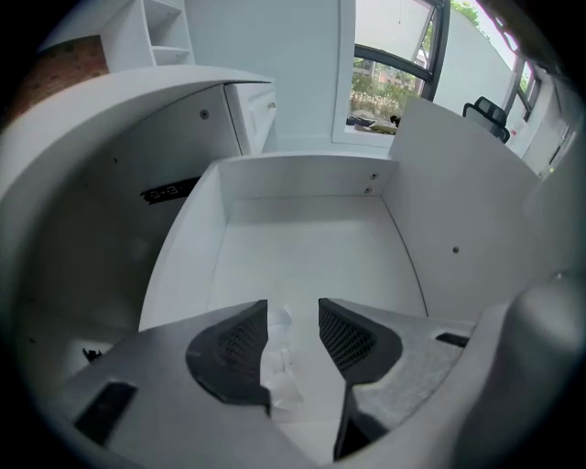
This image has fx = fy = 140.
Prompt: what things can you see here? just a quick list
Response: gripper jaws, white open drawer, cabinet panels, shelves, window, plants outside, black chair

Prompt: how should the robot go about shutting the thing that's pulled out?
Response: push its front gently and straight in

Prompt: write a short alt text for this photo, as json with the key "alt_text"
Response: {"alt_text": "wrist camera view of a two-jawed gripper with black ribbed pads over a white drawer pulled open, with a window behind"}

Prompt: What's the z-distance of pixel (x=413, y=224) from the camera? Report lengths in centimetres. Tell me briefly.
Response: About 17.1 centimeters from the camera.

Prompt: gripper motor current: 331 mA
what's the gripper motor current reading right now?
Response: 331 mA

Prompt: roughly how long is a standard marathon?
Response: about 42.2 km

